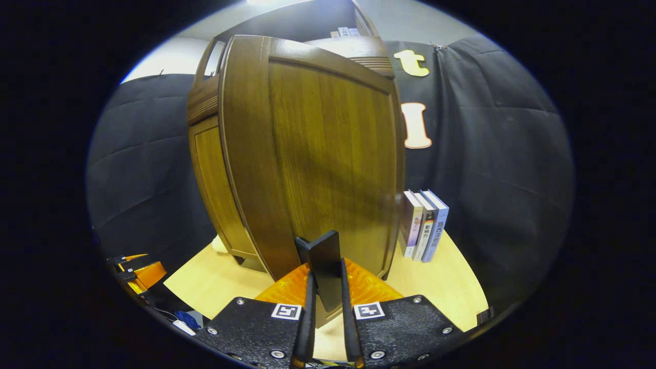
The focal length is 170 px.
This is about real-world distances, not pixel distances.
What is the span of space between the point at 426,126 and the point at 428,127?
15mm

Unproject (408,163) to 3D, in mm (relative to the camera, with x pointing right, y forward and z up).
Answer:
(469, 877, 170)

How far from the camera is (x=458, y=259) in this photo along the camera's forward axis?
385 mm

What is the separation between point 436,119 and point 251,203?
42.47 inches

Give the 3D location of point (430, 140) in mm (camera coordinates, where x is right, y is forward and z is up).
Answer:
(602, 805, 324)

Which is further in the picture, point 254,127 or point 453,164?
point 453,164

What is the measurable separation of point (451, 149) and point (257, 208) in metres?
1.05

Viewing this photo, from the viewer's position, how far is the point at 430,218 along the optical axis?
39.4 centimetres

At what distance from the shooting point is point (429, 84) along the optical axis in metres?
0.70

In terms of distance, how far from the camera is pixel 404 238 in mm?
506

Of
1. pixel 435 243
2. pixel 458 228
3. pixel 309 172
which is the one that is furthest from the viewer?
pixel 458 228

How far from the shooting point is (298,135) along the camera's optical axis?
0.372 feet

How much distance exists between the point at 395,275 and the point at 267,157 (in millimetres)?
515

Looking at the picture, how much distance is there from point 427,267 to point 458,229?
0.52 m

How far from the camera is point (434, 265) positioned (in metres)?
0.41

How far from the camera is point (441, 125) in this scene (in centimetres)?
75.5

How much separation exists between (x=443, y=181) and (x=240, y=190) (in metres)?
1.06

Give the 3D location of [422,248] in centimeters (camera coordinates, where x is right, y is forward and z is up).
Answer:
(30.0, 43.2, -21.9)

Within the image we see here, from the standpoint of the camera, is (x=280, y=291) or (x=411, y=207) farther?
(x=411, y=207)

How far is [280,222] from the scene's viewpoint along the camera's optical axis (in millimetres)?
114

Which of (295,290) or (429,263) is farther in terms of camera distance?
(429,263)

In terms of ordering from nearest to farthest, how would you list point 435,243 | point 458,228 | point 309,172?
point 309,172, point 435,243, point 458,228

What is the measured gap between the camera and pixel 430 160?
83.4cm
